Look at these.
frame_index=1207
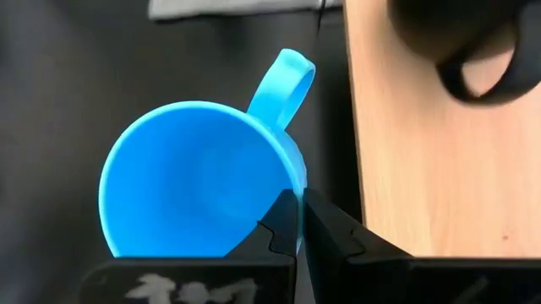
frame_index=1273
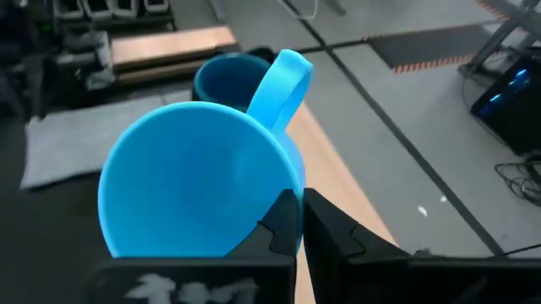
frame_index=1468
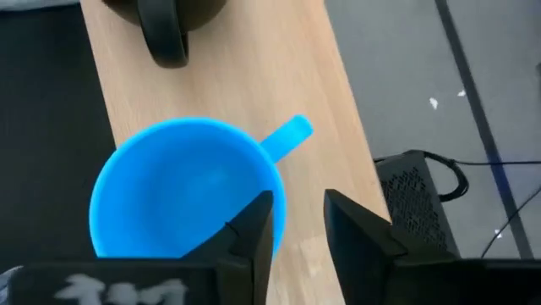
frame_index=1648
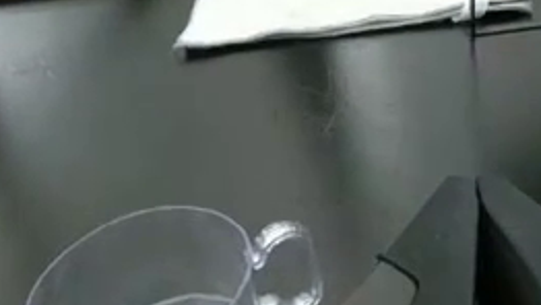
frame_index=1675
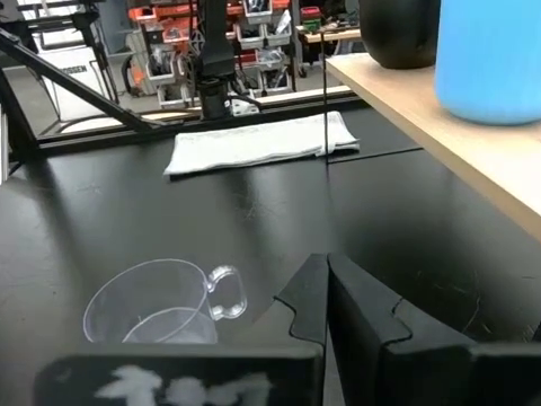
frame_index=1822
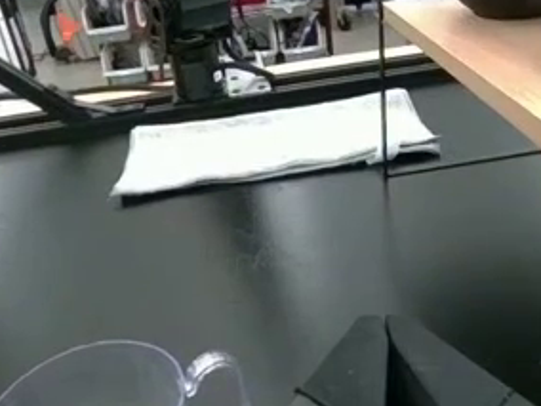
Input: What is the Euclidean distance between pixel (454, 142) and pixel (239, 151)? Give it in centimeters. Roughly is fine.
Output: about 21 cm
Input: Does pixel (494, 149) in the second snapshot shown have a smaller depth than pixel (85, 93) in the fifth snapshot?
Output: no
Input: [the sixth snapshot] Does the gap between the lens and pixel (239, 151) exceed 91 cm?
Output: no
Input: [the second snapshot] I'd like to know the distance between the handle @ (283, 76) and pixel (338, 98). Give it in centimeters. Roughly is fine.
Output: about 187 cm
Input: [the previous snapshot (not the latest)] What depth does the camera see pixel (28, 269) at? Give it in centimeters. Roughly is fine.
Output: about 41 cm
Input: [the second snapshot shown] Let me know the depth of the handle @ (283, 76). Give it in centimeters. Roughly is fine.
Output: about 11 cm
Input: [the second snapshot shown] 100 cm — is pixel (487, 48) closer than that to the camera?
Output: no
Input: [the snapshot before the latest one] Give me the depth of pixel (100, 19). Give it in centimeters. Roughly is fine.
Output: about 321 cm
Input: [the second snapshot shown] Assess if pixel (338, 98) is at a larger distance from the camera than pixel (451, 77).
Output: no
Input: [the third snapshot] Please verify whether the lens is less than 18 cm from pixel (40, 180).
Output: no
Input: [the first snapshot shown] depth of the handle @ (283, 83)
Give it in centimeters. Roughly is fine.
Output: about 11 cm
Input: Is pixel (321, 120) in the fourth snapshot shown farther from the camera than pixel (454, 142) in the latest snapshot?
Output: no
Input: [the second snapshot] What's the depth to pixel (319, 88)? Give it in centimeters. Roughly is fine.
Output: about 192 cm
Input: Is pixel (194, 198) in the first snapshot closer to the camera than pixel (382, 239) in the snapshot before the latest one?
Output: yes
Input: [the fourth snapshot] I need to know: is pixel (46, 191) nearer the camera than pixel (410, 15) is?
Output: yes
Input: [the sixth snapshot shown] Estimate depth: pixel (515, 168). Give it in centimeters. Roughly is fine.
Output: about 52 cm
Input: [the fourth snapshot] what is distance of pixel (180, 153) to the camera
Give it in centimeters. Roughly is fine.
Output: about 46 cm
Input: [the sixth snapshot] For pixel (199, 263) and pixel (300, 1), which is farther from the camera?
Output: pixel (300, 1)
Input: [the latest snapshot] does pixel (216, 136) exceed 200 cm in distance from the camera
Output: no
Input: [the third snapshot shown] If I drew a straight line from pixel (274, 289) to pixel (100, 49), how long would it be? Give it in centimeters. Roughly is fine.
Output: about 23 cm
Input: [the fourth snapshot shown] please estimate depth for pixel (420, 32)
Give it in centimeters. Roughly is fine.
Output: about 54 cm
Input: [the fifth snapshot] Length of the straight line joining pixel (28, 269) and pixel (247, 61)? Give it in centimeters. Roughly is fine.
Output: about 203 cm
